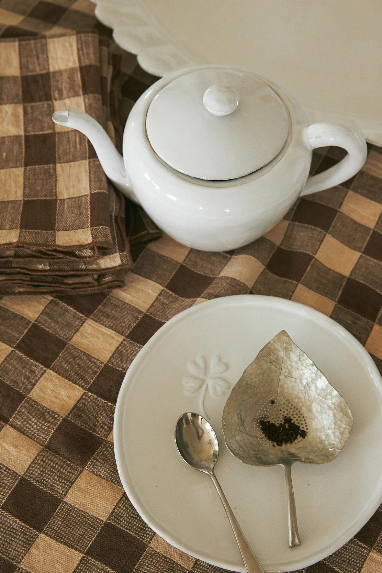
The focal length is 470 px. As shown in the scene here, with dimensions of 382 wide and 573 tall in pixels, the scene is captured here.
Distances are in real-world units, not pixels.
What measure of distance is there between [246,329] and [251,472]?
0.51 feet

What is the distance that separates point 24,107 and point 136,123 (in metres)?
0.25

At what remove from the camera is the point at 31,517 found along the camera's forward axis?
0.47 meters

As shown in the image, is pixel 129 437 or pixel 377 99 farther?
pixel 377 99

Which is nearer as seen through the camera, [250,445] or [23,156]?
[250,445]

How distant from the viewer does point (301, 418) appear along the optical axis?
474 millimetres

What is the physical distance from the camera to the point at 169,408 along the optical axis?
0.50 metres

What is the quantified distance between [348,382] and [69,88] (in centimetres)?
55

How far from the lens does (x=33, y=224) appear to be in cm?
58

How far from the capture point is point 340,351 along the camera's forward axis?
52cm

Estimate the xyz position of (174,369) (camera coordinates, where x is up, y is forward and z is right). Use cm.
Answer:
(-9, 52, -2)

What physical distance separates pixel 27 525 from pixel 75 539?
0.05m

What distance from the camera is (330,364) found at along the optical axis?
512 mm

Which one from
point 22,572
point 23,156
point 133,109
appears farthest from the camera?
point 23,156

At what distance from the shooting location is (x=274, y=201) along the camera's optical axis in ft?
1.63

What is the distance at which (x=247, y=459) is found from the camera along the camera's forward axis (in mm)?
460

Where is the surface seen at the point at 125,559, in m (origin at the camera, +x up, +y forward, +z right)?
(-0.27, 0.45, -0.06)

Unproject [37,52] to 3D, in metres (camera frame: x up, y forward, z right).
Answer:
(0.35, 0.70, -0.23)

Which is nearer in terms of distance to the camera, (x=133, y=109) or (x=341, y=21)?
(x=133, y=109)

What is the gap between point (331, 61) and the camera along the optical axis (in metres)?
0.70

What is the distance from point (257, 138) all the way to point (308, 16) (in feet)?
1.29

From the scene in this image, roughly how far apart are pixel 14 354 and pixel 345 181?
1.57 ft

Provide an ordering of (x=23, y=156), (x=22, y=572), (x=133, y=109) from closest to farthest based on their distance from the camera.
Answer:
1. (x=22, y=572)
2. (x=133, y=109)
3. (x=23, y=156)
